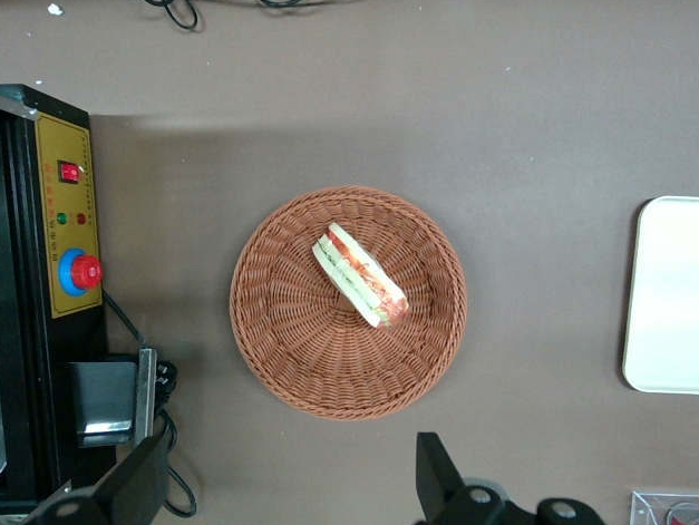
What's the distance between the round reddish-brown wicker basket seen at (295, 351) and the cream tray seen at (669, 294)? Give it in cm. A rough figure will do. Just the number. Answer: 51
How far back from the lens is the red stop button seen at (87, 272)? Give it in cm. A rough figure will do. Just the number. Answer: 52
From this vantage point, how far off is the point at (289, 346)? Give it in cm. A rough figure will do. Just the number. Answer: 58
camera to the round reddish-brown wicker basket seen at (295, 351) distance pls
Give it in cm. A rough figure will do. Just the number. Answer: 58
